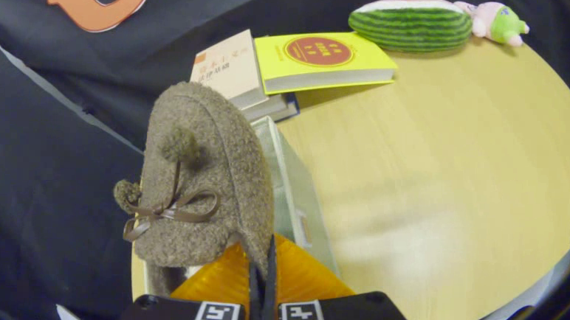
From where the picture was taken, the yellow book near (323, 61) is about 41.4 cm away.
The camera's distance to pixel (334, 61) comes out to 41.5 cm.
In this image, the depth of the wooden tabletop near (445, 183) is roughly 31.8 cm.
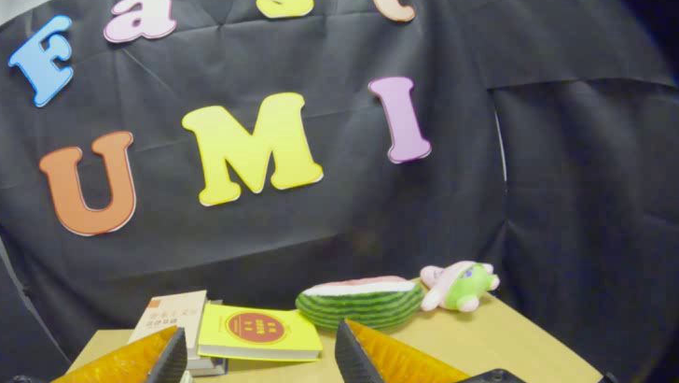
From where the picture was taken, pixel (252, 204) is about 83.8 cm away.
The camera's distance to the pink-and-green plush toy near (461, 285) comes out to 64.9 cm.
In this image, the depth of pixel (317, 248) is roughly 89.4 cm.
